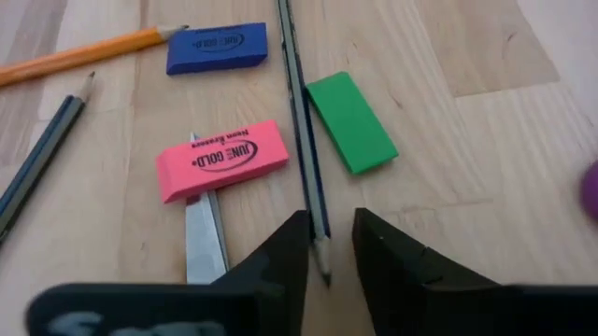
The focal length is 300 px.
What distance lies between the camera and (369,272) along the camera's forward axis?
0.09 m

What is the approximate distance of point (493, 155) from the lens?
0.357ft

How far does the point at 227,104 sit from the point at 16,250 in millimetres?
93

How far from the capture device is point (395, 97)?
0.12 m

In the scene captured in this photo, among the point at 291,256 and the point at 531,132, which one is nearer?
the point at 291,256

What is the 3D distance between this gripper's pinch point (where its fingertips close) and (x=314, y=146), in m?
0.03

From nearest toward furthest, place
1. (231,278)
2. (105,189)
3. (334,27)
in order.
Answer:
(231,278)
(105,189)
(334,27)

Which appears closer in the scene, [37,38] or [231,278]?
[231,278]

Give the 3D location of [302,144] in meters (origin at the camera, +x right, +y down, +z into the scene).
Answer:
(0.001, -0.009, 0.113)

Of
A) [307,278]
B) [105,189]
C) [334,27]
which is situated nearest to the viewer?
[307,278]

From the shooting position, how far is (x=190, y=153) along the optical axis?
0.355 ft

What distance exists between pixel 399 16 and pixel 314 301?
124mm

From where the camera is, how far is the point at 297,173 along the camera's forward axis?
11.2cm

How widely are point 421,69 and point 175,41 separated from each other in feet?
0.35

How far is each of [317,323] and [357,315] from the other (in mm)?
13

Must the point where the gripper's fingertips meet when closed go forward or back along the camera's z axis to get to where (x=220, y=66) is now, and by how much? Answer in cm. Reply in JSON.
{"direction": "forward", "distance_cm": 2.2}

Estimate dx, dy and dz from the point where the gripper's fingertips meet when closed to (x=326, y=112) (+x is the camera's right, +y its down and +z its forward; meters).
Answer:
(0.000, -0.040, 0.007)

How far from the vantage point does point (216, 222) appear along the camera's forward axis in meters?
0.11

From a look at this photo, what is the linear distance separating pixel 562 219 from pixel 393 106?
0.221ft

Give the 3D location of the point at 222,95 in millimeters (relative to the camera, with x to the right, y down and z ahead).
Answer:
(-32, -30, 126)

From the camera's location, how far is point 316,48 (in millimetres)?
132

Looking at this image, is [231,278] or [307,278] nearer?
[231,278]

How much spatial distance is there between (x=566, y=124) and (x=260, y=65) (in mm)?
121

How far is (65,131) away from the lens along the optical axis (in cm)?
12.5

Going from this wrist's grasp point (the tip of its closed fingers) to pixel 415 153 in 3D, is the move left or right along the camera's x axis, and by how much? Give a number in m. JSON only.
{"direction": "right", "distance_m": 0.032}

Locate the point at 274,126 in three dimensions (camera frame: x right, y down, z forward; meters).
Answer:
(-0.009, -0.016, 0.113)

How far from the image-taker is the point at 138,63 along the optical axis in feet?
0.45
